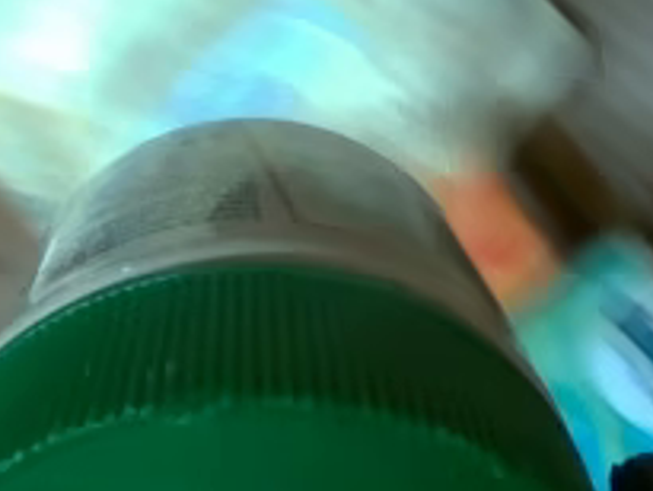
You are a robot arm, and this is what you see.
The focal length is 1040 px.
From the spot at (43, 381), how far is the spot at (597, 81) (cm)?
Best guess: 20.6 cm.

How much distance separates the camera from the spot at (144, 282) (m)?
Around 0.085 m.

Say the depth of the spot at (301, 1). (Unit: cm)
I'd say 23.2 cm.

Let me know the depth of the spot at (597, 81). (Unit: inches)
10.0 in, roughly.

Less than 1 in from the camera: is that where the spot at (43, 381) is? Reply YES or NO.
NO

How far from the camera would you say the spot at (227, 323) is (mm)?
About 78 mm.

